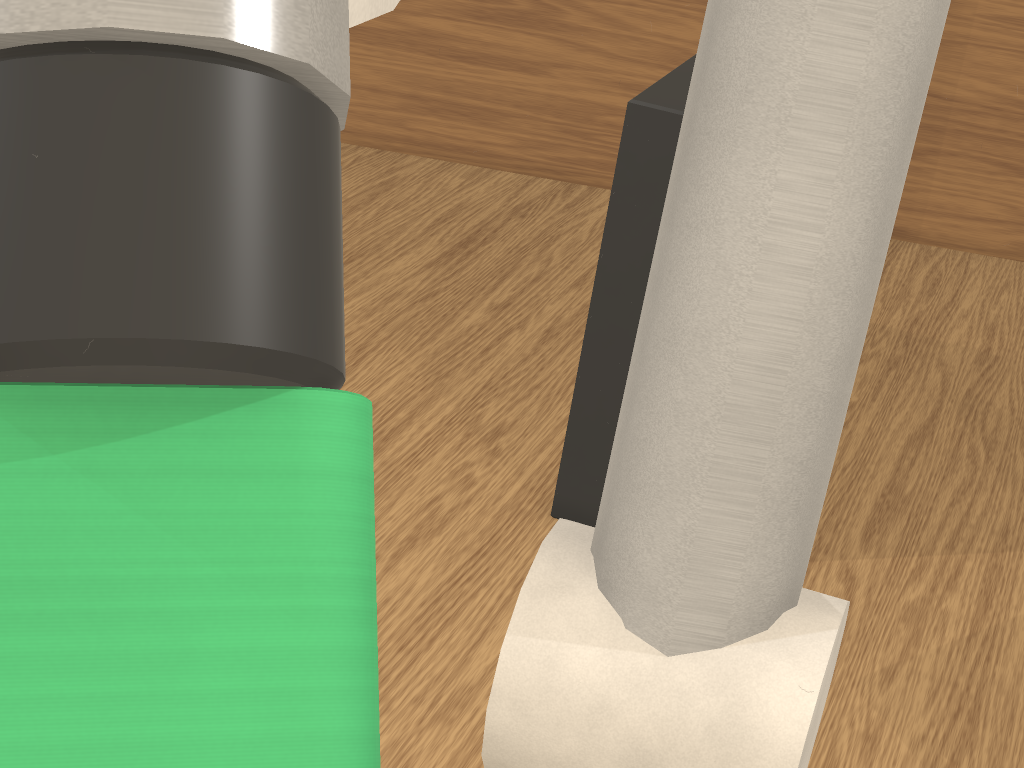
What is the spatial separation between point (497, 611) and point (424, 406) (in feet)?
1.975

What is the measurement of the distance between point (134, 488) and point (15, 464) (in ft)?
0.052

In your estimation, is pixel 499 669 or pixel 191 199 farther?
pixel 499 669

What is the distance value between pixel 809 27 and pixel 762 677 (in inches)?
7.58

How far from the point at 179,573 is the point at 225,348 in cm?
3.1

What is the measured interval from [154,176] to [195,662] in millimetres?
65

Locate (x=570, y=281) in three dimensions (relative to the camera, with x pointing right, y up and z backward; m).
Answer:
(0.107, 0.188, -3.566)

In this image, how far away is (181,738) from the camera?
257mm

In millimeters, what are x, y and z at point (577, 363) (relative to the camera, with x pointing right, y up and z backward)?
(108, 34, -3204)

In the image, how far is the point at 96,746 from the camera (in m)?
0.254

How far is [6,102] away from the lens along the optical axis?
0.256 m

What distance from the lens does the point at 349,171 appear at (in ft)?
13.009

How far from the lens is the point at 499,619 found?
2392mm

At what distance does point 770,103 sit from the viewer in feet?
1.770

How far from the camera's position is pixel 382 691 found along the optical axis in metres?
2.201

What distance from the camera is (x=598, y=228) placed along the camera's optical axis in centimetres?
388.1

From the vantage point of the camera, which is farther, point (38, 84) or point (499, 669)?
point (499, 669)

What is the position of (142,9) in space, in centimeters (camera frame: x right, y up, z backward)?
(-4.9, 4.9, -25.7)

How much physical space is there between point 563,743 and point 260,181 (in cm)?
36.5

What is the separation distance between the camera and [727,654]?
1.927ft

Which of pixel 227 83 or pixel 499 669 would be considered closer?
pixel 227 83
